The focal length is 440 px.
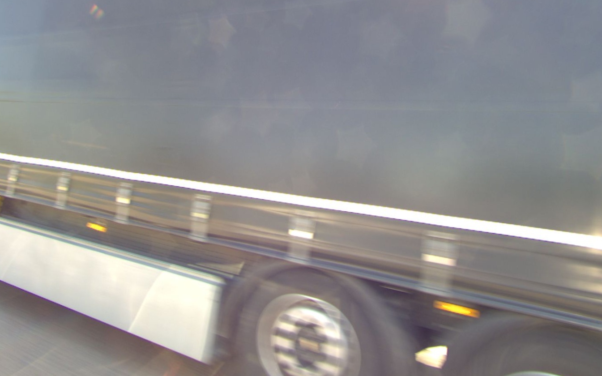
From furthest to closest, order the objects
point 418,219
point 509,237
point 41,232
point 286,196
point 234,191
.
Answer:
point 41,232
point 234,191
point 286,196
point 418,219
point 509,237

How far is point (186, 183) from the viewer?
10.1 ft

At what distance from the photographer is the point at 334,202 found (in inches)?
98.8

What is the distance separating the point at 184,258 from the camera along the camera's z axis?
3.73 metres

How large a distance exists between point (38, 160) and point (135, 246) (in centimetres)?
118

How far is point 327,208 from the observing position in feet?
8.19

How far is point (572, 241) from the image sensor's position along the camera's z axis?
1949mm

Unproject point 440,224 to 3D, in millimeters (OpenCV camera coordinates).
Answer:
(679, 172, 2211)

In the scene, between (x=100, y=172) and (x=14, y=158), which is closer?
(x=100, y=172)

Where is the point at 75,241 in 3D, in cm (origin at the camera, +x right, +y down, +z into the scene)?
(-219, 49, 416)

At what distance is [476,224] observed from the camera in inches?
84.5

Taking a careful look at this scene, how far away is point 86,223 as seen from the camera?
14.5 ft

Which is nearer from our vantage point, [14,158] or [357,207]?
[357,207]

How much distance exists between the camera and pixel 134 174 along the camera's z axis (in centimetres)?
332

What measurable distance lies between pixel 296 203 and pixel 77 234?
9.52ft

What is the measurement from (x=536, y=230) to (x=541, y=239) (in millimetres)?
56

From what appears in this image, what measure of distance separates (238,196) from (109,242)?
2051 millimetres

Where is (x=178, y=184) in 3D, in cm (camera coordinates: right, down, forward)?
(-87, -2, 310)

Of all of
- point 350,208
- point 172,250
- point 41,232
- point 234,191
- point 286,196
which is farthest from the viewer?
point 41,232

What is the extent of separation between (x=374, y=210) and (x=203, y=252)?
5.77ft

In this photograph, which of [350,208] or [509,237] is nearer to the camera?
[509,237]

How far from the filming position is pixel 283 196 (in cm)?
268

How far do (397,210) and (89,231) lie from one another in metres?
3.37
